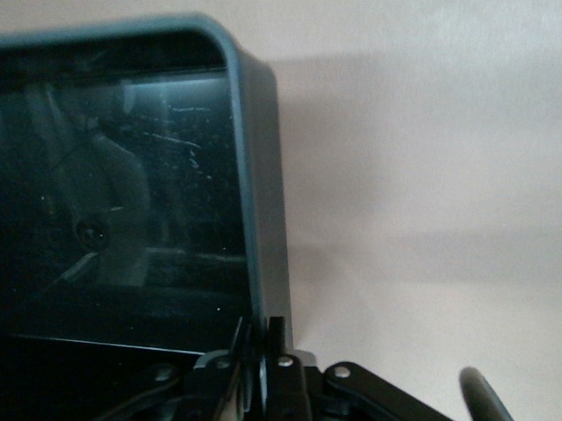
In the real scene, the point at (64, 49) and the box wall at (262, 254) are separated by 4.5 in, point to point.
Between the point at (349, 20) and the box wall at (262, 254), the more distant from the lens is the point at (349, 20).
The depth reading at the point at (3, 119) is 9.2 in.
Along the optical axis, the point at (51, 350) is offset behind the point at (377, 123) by 2.6 in.
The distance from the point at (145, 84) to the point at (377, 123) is 5.6 in.
